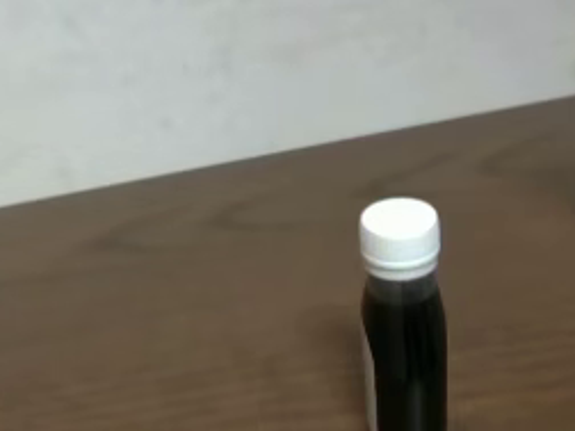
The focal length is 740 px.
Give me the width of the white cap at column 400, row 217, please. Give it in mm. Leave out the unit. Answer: 29
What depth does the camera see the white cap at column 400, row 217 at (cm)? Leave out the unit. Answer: 27.9
